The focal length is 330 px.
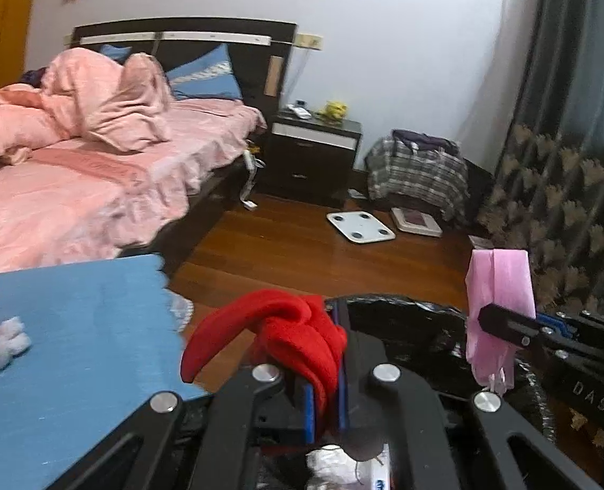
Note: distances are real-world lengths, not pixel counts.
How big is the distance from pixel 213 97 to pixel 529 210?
184.2 centimetres

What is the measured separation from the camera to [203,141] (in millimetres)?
1228

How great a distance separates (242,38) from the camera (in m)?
1.76

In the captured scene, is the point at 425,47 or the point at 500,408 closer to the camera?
the point at 500,408

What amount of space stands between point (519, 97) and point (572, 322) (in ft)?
6.47

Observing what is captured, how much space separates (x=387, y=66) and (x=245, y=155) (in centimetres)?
106.6

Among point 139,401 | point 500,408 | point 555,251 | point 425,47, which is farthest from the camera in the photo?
point 425,47

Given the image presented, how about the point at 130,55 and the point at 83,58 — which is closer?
the point at 83,58

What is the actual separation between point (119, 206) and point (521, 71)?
93.15 inches

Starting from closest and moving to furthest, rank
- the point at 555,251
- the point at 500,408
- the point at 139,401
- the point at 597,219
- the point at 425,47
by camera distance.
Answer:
the point at 500,408 < the point at 139,401 < the point at 597,219 < the point at 555,251 < the point at 425,47

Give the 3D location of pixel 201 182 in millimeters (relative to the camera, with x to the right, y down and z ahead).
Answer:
(-405, -246, 1251)

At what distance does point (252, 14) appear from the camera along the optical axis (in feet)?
5.64

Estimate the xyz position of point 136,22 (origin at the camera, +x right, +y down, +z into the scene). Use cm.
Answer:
(-126.8, -162.1, 176.5)

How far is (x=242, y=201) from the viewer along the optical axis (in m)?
1.76

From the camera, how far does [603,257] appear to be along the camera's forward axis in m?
0.82

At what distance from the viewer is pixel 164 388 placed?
27.4 centimetres

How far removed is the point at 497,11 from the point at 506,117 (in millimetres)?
764

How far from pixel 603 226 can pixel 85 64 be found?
207.9cm

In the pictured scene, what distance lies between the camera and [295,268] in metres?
1.36

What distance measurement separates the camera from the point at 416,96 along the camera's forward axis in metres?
1.83

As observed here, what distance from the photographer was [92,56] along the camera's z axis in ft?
3.10

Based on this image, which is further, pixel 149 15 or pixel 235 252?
pixel 149 15

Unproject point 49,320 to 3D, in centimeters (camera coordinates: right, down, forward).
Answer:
(-29.8, 9.1, 29.1)
